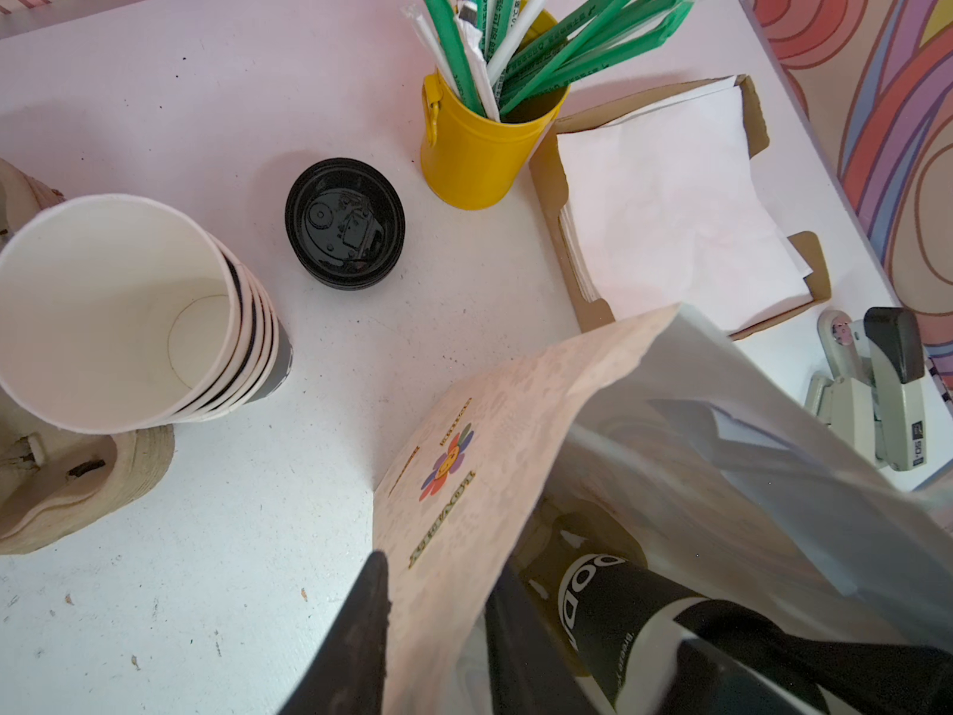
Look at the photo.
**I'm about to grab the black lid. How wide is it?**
3.6 inches.

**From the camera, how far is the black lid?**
12.7 inches.

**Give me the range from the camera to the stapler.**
14.7 inches.

